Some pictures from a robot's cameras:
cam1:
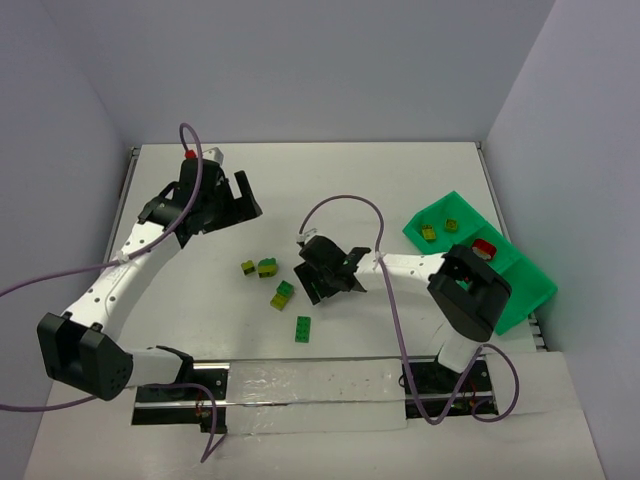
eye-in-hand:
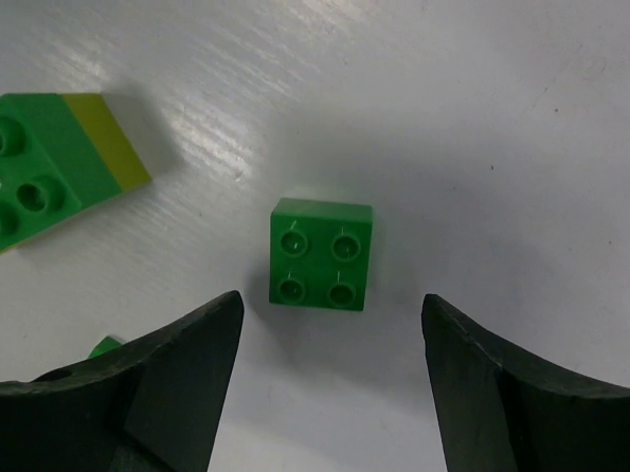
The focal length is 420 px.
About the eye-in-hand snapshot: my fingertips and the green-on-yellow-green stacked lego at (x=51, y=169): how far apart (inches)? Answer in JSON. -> {"estimate_in": 3.6}
